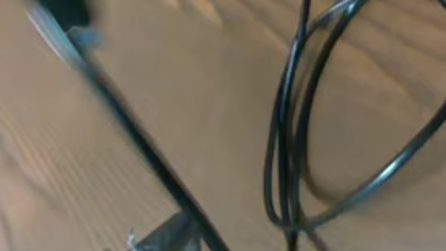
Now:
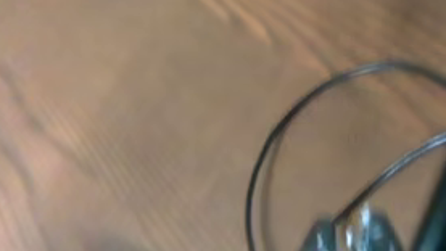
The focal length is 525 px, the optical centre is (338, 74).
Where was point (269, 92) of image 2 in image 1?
[224, 80]
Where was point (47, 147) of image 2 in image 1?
[22, 185]
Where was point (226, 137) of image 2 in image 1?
[184, 143]
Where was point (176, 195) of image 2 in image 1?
[139, 221]
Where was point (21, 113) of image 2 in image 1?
[0, 152]
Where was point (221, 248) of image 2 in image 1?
out of view
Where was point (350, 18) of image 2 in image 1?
out of view
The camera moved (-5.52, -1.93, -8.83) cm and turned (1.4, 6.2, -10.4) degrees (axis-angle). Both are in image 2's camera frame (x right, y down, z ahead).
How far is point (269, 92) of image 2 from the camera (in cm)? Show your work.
In image 1: (224, 80)
Lens distortion: small
Without the rotation = (224, 80) rotated by (-1.4, -6.2, 10.4) degrees = (163, 67)
Shift in x = 163 - 269 = -106 px
Pixels from centre = 163 - 338 = -175 px
Depth = (focal length * move right - pixels from centre * move ahead) / shift = (525 * (-5.52) - (-175) * (-8.83)) / (-106) = (-2898 - 1545.25) / (-106) = -4443.25 / (-106) = 41.9 cm
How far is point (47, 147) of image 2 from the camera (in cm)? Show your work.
In image 1: (22, 185)
Lens distortion: small
Without the rotation = (22, 185) rotated by (-1.4, -6.2, 10.4) degrees = (-80, 138)
Shift in x = -80 - 47 = -127 px
Pixels from centre = -80 - 338 = -418 px
Depth = (focal length * move right - pixels from centre * move ahead) / shift = (525 * (-5.52) - (-418) * (-8.83)) / (-127) = (-2898 - 3690.94) / (-127) = -6588.94 / (-127) = 51.9 cm
